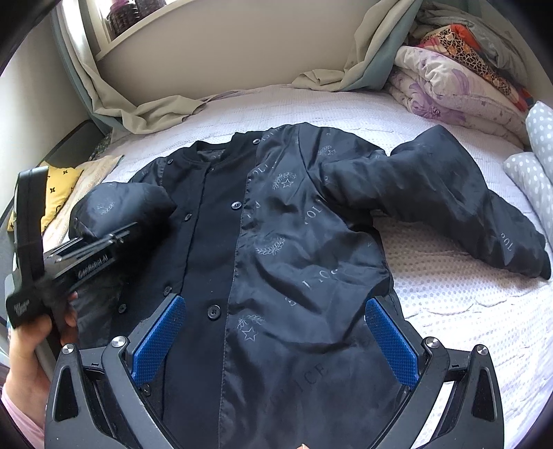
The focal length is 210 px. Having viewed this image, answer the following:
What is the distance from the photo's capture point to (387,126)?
0.386m

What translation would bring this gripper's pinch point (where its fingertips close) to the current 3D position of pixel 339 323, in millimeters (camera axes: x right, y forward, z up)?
(51, 25, -33)

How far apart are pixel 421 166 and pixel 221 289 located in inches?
9.76

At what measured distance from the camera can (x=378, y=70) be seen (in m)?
0.449

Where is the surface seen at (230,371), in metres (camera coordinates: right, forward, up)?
(-0.038, 0.156, -0.118)

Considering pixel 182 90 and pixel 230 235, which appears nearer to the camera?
pixel 230 235

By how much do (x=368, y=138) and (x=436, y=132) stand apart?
0.595 feet

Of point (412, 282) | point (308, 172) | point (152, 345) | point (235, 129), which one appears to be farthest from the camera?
point (235, 129)

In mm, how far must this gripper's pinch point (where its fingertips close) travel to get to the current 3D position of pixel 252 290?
82

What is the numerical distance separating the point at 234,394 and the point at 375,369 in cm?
11.5

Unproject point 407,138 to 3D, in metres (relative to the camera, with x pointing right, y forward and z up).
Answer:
(0.277, 0.345, 0.202)

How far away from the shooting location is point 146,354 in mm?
68

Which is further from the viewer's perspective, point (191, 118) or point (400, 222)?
point (191, 118)

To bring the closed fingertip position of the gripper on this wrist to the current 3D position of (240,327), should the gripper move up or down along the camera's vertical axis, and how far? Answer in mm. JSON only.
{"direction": "down", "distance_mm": 47}

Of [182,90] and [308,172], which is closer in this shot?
[308,172]

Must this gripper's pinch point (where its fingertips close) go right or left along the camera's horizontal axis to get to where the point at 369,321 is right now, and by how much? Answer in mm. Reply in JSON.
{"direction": "right", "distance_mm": 54}

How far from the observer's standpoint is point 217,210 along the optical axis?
0.305 metres

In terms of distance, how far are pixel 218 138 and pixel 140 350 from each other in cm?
52.9

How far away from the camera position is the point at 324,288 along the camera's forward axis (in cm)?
18.2

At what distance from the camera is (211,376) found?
0.157 meters

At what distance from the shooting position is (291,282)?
0.197 m

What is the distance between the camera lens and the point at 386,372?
119 millimetres

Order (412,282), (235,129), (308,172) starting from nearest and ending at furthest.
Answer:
(412,282) < (308,172) < (235,129)

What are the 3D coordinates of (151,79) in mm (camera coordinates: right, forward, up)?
(-563, 658, 718)

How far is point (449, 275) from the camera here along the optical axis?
0.176 meters

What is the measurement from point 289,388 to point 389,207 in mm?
182

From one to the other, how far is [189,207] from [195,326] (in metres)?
0.200
